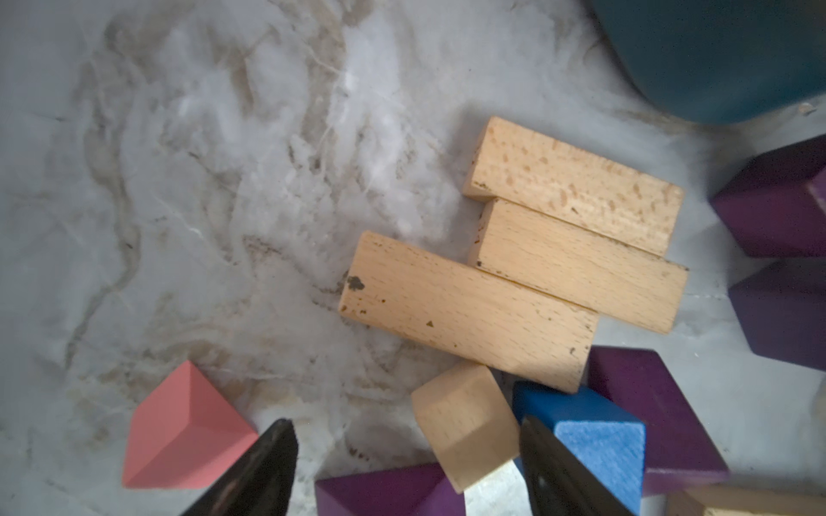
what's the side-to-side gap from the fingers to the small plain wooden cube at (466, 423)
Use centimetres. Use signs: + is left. -1.8
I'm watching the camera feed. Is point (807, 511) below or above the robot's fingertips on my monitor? below
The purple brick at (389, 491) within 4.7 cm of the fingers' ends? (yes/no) yes
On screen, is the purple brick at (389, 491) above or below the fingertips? below
